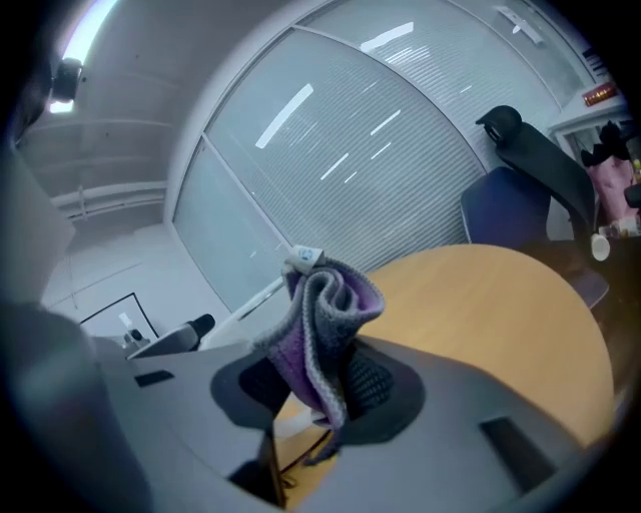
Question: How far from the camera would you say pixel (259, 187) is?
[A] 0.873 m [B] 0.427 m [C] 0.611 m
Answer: A

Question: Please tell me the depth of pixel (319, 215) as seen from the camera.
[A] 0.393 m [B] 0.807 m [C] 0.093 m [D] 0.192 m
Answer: B

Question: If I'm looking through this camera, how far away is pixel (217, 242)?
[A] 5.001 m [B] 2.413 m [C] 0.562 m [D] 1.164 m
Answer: D

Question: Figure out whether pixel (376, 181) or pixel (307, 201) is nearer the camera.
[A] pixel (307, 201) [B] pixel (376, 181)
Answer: B

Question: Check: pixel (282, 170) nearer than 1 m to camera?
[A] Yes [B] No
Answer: A

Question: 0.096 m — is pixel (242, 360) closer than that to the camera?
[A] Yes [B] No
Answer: A

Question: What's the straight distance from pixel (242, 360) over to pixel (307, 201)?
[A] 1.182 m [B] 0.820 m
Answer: B

